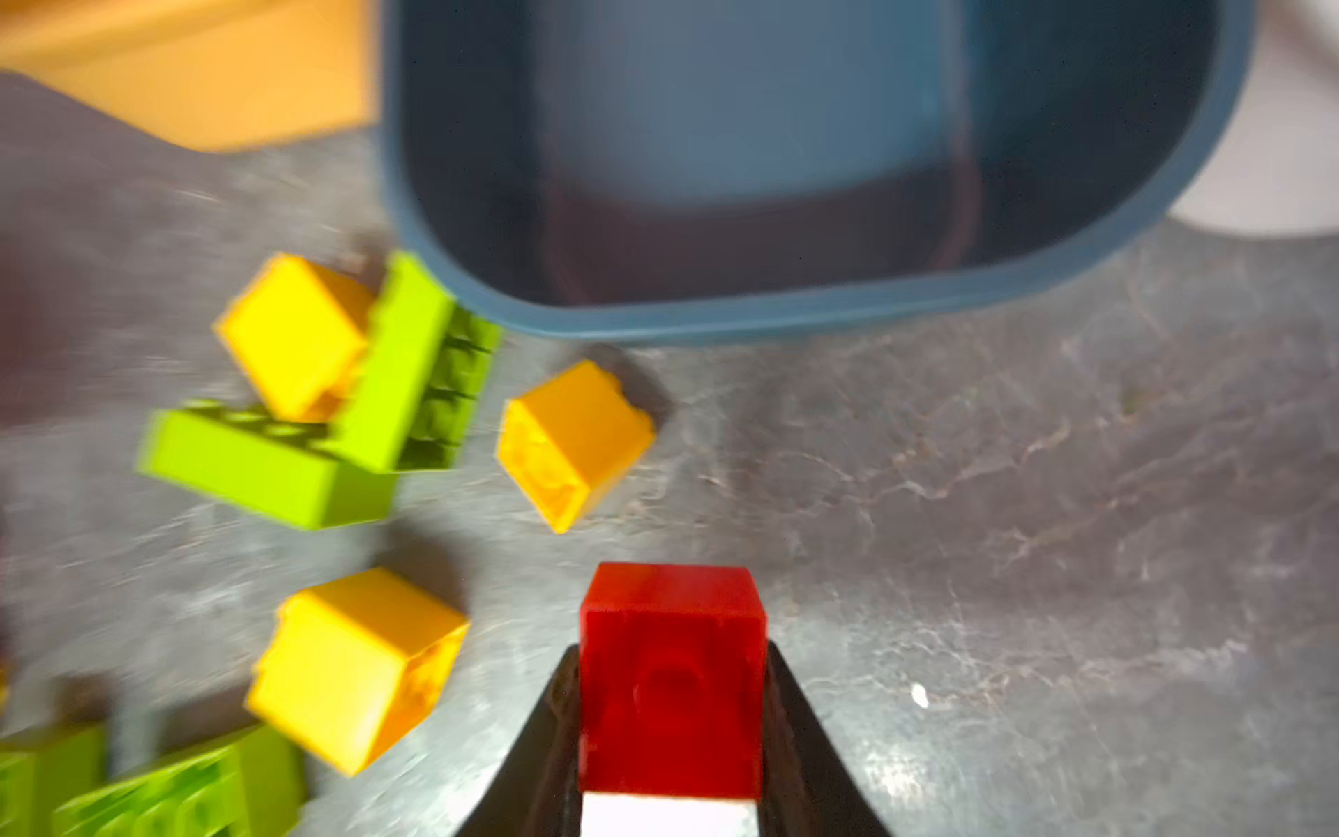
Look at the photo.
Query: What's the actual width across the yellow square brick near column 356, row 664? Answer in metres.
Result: Approx. 0.052 m
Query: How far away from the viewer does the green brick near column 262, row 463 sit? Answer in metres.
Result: Approx. 0.139 m
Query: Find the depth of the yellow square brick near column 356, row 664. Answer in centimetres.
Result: Approx. 12.8 cm
